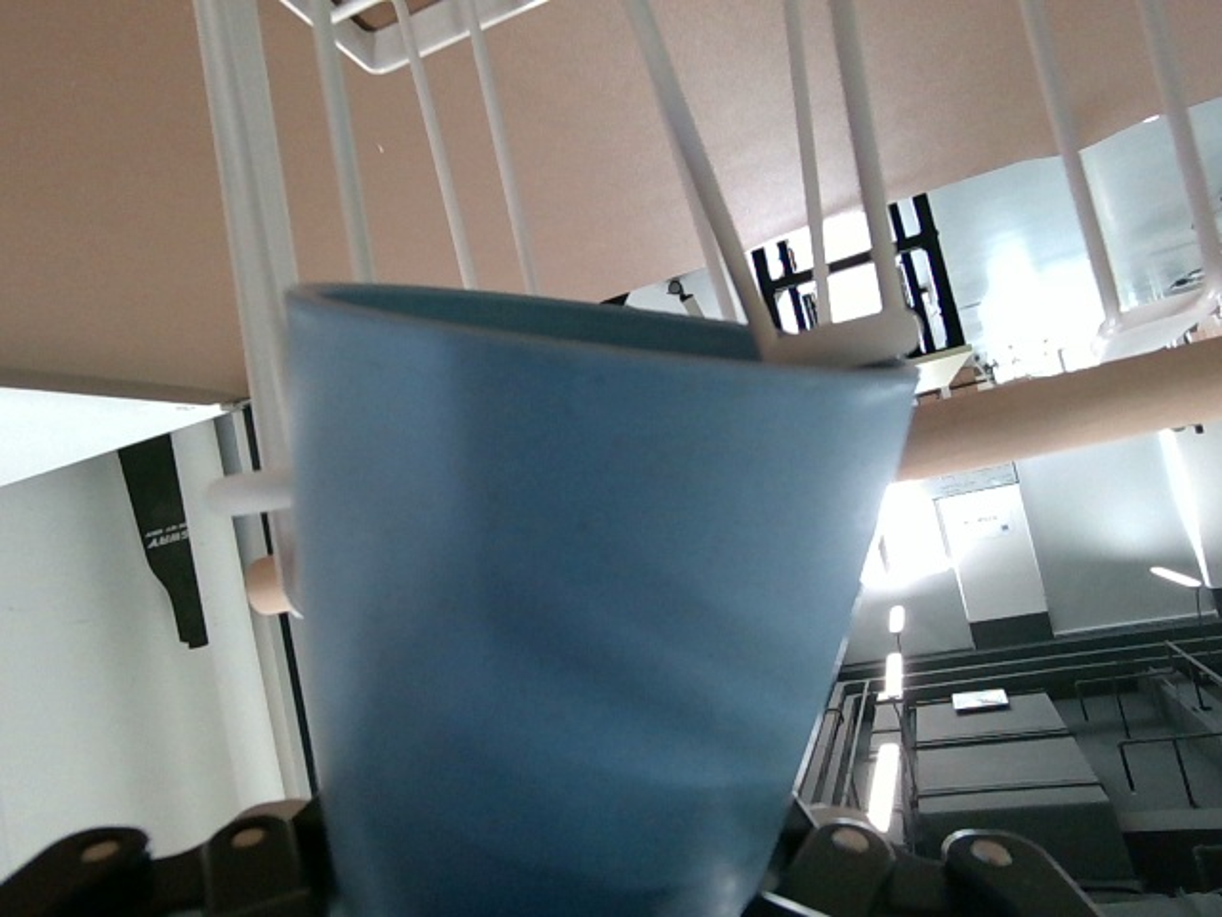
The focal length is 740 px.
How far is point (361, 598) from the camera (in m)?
0.09
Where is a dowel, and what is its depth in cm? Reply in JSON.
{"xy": [1070, 413], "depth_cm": 11.9}
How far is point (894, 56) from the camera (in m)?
0.32
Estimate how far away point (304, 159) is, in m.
0.30
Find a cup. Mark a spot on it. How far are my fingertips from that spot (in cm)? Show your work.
Where the fingertips would meet: pixel (570, 746), depth ~ 16.4 cm
Cup: pixel (571, 629), depth ~ 8.1 cm
Forward = object depth - fingertip depth = 8.1 - 16.4 = -8.3 cm
Right of the fingertips ~ 0.5 cm
Down from the fingertips ~ -4.4 cm
Total distance = sqrt(forward**2 + right**2 + down**2) = sqrt((-8.3)**2 + 0.5**2 + (-4.4)**2) = 9.4 cm
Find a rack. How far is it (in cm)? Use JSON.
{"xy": [251, 287], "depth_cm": 16.0}
